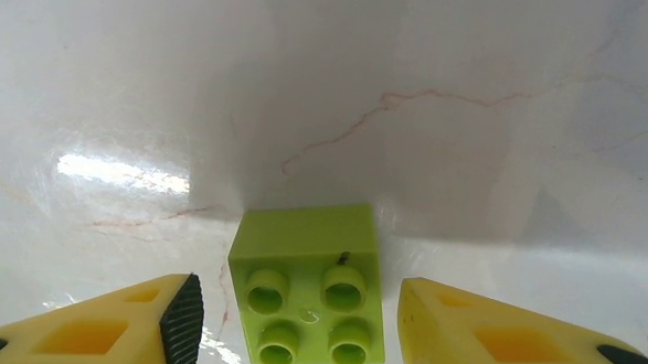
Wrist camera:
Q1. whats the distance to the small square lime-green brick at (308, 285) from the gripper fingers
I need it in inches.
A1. 0.2 in.

